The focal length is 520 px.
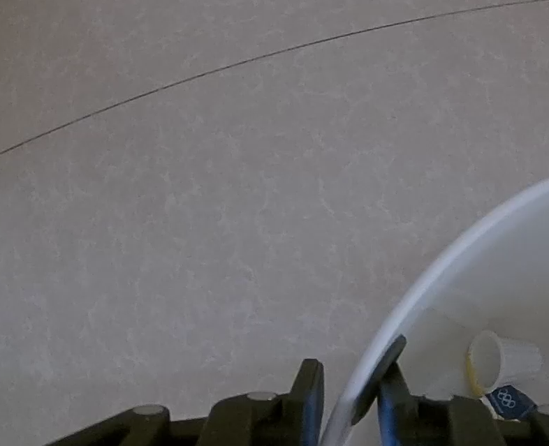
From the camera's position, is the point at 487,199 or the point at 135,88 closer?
the point at 487,199

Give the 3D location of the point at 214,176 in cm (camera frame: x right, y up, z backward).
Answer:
(-4.5, 3.5, -38.8)

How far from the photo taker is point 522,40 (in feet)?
1.307

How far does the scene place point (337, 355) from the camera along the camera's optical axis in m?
0.331

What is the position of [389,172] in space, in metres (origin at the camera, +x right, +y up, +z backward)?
(0.083, 0.038, -0.370)

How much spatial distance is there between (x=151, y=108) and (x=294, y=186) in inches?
5.64

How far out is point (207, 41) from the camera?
0.435 m

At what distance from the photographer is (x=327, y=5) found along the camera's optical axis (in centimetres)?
43.2

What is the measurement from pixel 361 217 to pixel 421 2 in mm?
215

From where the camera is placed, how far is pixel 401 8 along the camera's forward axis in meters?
0.421

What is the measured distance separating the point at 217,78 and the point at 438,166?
0.193 metres

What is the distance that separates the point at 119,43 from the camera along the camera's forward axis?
45.1cm

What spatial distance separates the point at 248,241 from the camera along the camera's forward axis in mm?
367

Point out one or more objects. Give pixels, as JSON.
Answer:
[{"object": "paper cup", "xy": [502, 359]}]

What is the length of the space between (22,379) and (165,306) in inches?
5.46

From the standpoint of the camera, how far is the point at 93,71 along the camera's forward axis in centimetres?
44.4
